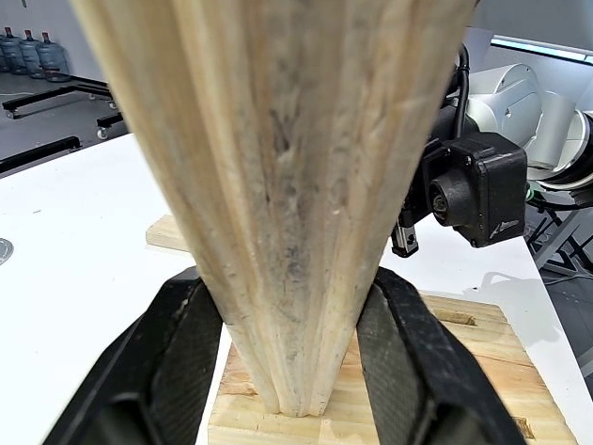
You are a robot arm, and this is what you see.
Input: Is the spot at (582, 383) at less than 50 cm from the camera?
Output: yes
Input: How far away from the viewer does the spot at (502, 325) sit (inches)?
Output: 9.0 in
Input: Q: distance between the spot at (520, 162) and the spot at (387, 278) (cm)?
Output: 9.3 cm
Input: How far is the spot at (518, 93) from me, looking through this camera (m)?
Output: 0.196 m
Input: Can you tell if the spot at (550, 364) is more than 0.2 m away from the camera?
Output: yes
